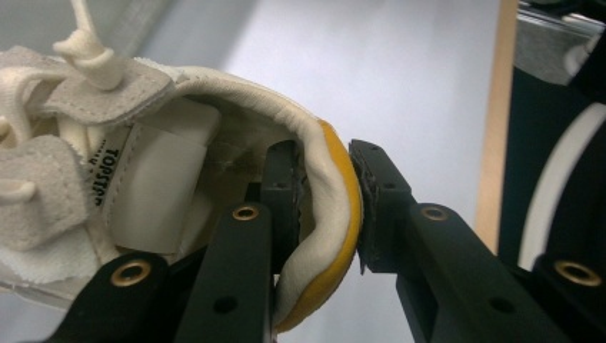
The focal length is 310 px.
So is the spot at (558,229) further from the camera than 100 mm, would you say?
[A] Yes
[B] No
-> A
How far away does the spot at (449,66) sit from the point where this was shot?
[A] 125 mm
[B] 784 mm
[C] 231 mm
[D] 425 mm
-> C
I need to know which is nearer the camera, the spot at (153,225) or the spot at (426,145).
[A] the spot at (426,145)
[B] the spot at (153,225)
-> B
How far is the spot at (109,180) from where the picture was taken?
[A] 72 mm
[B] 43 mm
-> A
